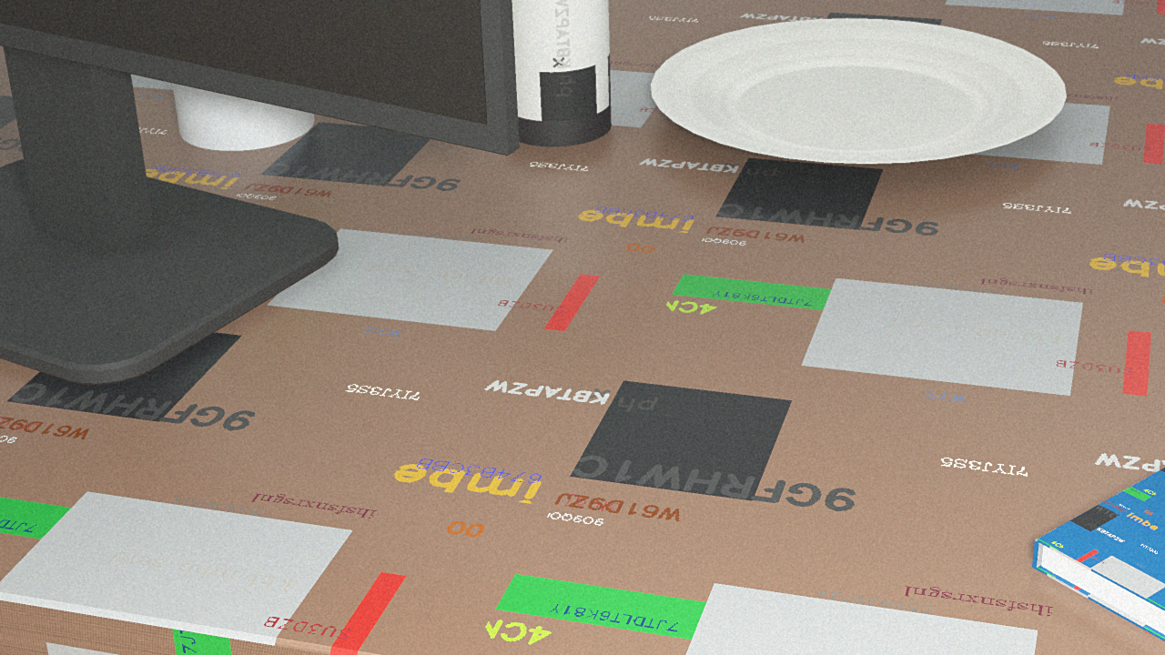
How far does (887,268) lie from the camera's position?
0.877 meters

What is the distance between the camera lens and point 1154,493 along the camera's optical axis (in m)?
0.679

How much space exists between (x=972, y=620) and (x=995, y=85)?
494mm

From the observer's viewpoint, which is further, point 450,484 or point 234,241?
point 234,241

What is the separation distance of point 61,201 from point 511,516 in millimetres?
326

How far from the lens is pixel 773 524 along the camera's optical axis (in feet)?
2.268

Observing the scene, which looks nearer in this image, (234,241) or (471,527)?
(471,527)

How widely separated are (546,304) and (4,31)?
277mm

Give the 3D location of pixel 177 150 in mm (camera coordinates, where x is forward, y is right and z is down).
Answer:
(1035, -224, -98)

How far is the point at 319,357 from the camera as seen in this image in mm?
817

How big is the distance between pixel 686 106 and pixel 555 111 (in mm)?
74

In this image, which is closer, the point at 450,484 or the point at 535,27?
the point at 450,484

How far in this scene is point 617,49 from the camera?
1.160 m

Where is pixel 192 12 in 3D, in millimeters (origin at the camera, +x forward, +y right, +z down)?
(785, -163, -132)

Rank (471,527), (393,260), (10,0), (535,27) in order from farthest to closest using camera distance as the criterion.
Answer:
(535,27) > (393,260) > (10,0) > (471,527)

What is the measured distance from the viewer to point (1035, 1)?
1.217 meters

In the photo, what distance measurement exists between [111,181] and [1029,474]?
0.441 metres

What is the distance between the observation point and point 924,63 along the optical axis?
3.608 feet

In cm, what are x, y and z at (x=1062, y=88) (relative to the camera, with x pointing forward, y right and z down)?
(102.9, 26.3, -13.1)

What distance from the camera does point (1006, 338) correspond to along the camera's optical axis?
81.2 cm

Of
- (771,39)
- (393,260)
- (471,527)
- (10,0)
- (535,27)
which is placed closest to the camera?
(471,527)

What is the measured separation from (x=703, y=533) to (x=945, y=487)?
97 mm

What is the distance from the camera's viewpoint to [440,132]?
0.739 meters
